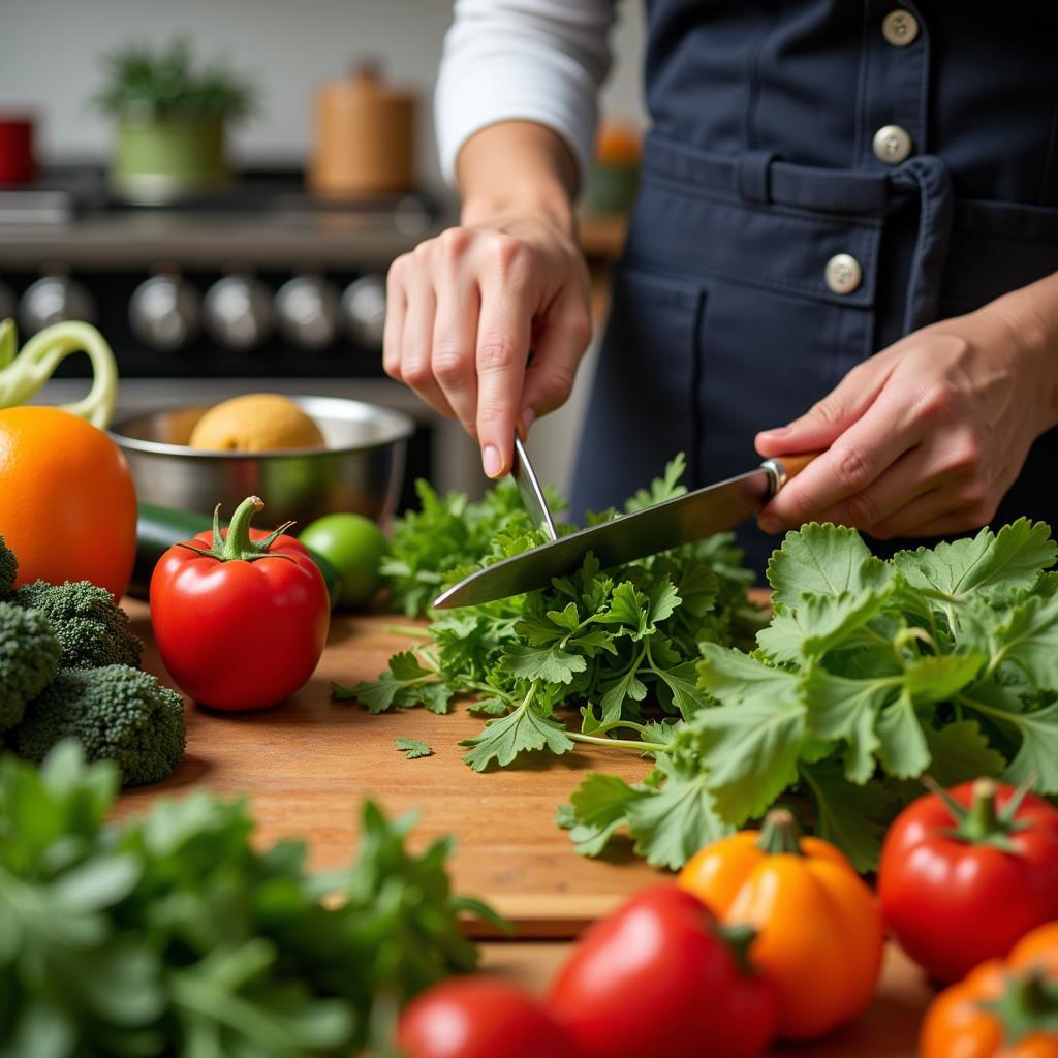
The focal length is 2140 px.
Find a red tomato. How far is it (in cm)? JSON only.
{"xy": [239, 615], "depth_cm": 94.6}
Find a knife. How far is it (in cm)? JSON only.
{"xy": [624, 529], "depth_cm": 95.2}
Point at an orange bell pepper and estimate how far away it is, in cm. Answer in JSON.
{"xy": [797, 921], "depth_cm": 71.9}
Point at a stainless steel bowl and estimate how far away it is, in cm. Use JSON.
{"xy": [273, 473], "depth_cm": 112.4}
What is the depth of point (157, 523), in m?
1.097
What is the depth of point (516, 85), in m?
1.289
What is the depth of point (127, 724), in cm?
87.2
